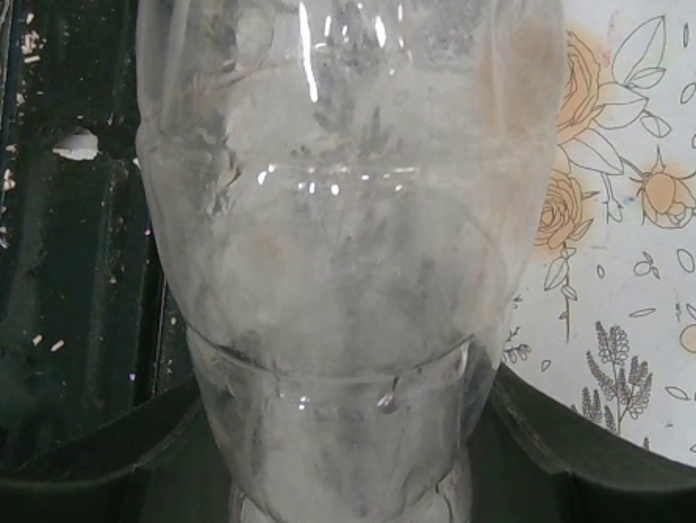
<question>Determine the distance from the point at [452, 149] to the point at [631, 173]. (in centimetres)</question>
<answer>15.5 centimetres</answer>
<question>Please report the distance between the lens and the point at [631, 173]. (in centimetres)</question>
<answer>19.9 centimetres</answer>
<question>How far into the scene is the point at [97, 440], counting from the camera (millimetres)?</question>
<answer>84 millimetres</answer>
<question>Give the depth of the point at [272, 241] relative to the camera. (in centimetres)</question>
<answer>6.8 centimetres</answer>
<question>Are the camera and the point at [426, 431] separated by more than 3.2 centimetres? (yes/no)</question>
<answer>yes</answer>
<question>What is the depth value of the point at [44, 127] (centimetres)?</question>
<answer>23.3 centimetres</answer>
